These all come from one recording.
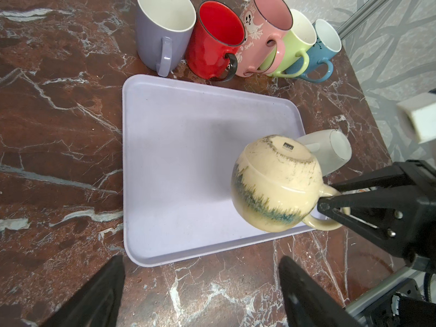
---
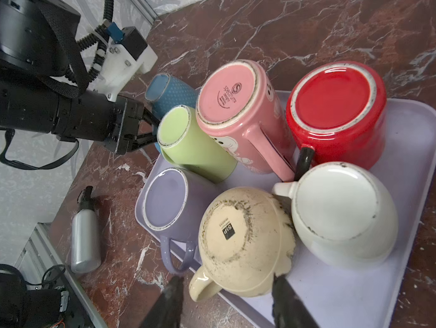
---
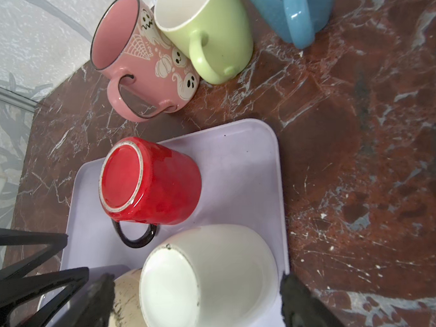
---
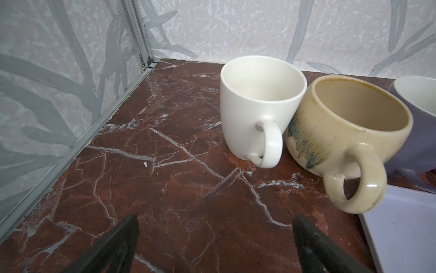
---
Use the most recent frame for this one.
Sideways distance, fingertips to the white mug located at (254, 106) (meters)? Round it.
Estimate: 0.03 m to the right.
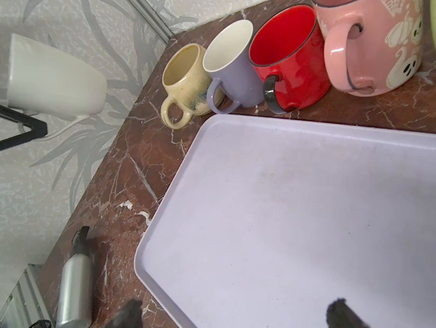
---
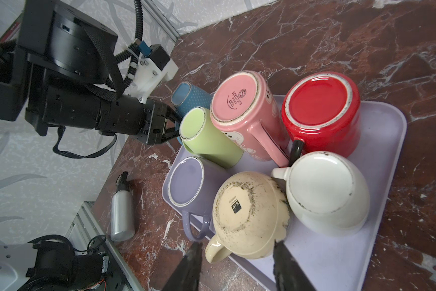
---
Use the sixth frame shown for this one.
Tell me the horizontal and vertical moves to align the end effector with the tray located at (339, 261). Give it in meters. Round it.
Shift 0.12 m to the right and 0.11 m down.
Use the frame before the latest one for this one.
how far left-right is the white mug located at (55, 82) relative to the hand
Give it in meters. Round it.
It's 0.21 m to the left.
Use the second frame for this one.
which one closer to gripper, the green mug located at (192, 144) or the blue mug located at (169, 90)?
The green mug is closer.
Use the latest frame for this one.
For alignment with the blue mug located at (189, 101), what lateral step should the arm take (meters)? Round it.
For the blue mug located at (189, 101): 0.08 m to the left.
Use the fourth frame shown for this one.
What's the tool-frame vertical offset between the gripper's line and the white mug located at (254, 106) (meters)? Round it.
That's 0.05 m up, gripper frame.
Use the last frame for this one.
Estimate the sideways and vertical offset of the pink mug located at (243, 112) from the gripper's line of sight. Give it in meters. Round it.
Go 0.01 m to the right and 0.04 m up.
